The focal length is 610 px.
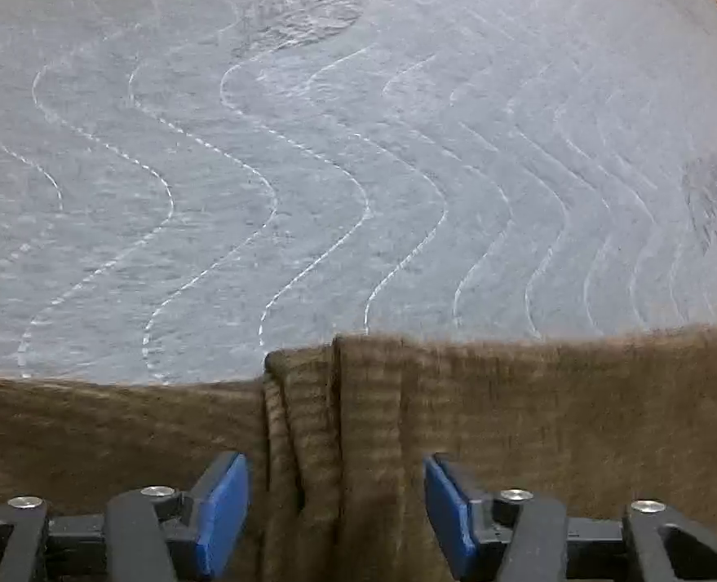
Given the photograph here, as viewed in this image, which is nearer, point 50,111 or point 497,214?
point 50,111

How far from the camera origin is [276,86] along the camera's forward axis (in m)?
0.327

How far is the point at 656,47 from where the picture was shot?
63.3cm

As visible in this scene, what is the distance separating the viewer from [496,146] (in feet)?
1.234

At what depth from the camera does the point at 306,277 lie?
26.6 centimetres

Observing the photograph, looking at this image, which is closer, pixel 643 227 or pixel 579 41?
pixel 643 227

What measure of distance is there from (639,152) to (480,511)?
447mm

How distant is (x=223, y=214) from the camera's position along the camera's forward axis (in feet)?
0.876

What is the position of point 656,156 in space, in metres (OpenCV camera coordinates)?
(0.255, -0.117, 0.470)

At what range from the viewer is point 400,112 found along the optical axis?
1.171 feet

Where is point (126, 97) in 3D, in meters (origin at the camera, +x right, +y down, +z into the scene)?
(-0.117, -0.100, 0.284)

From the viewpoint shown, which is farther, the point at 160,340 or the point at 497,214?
the point at 497,214

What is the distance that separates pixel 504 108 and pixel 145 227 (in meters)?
0.268

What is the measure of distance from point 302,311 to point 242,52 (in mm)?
174

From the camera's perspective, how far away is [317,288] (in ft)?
0.868

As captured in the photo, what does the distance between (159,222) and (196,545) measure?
0.189 m

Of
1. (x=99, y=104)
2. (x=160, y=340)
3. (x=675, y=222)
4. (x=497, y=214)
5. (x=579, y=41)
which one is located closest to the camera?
(x=160, y=340)

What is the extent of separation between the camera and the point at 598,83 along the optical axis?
1.636 feet

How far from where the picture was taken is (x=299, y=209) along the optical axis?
0.285 metres

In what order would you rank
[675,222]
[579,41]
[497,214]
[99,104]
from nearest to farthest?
[99,104], [497,214], [675,222], [579,41]

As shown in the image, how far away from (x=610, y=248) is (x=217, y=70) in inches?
10.33

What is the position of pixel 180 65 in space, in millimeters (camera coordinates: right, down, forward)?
(-96, -125, 310)

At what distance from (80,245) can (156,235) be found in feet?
0.109
